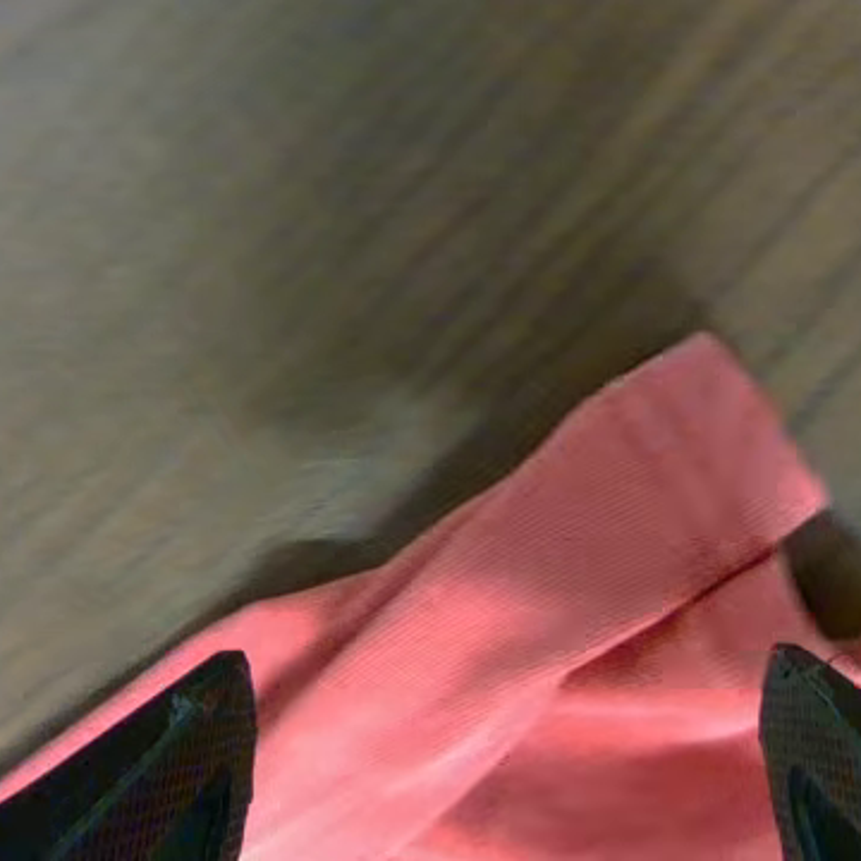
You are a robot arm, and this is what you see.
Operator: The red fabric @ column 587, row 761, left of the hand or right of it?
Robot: Right
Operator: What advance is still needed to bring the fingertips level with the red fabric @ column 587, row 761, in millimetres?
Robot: About 30 mm
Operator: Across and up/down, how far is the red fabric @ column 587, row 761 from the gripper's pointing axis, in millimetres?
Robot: Right: 15 mm, down: 42 mm
